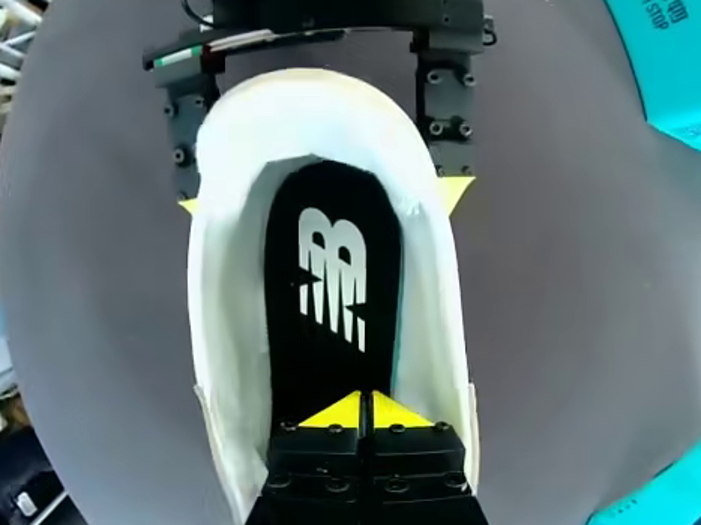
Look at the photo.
camera-to-spot at pixel (318,101) distance ... 6.5 centimetres
the spot at pixel (554,345) z-depth ... 17.4 centimetres
far object the spot at pixel (350,459) vs the spot at pixel (404,39) ... the spot at pixel (404,39)
